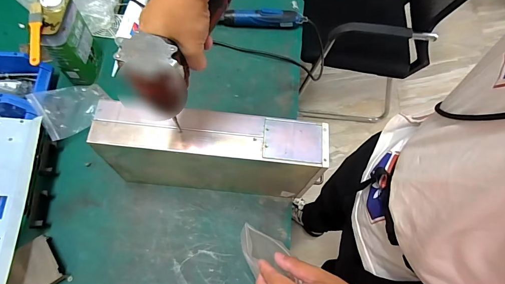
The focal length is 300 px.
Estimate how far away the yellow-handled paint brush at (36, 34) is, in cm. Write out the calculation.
Opposite edges: (35, 2), (35, 66)
Real size parallel to the image plane ≈ 12.4 cm
Size in pixels = 66 − 2 = 64 px
Depth = focal length × real size ÷ size in pixels = 300 × 12.4 ÷ 64 = 58.1 cm
